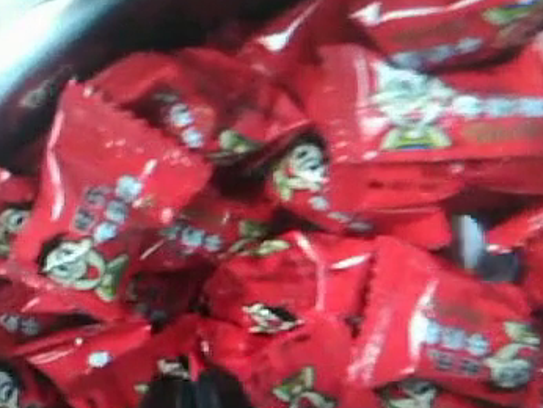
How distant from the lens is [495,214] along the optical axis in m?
0.151

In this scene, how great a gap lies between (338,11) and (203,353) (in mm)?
74

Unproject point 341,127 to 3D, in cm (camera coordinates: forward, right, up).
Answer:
(13.9, 1.2, 1.3)

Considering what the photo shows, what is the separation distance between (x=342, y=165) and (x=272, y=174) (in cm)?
2.0

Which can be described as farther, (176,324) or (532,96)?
(176,324)

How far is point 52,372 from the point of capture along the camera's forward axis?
0.510 ft

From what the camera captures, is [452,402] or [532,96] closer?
[532,96]

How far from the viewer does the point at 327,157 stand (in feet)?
0.480

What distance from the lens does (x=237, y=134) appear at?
0.142 meters

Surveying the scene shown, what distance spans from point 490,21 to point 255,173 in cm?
5.1

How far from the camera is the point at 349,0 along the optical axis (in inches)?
5.59

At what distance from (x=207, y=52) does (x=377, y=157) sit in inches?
1.48

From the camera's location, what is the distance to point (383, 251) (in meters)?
0.150

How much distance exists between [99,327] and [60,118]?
0.044 meters

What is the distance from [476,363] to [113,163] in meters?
0.076

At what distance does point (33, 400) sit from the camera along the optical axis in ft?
0.509

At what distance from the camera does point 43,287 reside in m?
0.149

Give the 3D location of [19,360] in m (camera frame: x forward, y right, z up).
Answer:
(0.156, -0.052, -0.032)

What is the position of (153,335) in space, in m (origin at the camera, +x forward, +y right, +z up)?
(0.154, -0.024, -0.026)

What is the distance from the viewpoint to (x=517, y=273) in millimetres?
158
